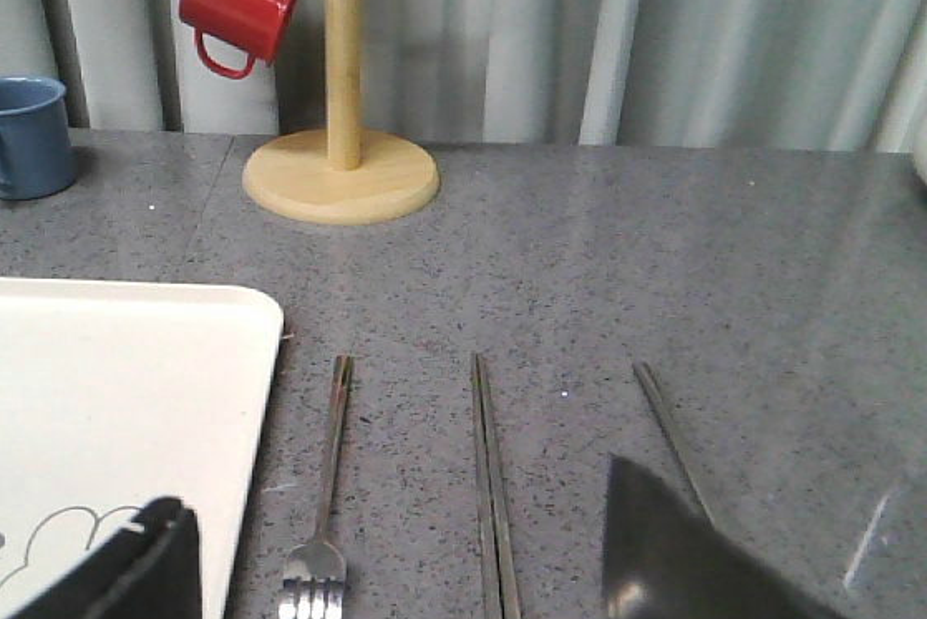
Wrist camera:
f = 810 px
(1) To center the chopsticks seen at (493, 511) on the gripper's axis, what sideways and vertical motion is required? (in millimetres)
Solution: Right 40mm, down 130mm.
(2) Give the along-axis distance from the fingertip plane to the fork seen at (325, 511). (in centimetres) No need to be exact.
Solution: 20cm.
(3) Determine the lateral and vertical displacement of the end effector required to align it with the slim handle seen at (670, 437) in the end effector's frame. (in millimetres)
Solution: Right 131mm, down 119mm.
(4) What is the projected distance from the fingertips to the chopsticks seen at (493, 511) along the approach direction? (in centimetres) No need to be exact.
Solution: 21cm.
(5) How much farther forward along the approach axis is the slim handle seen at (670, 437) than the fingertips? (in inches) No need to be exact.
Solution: 10in.
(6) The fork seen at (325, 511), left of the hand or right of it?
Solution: Left.
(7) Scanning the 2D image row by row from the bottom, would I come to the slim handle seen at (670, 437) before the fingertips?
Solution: No.
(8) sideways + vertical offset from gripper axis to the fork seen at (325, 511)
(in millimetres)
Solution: Left 33mm, down 128mm.
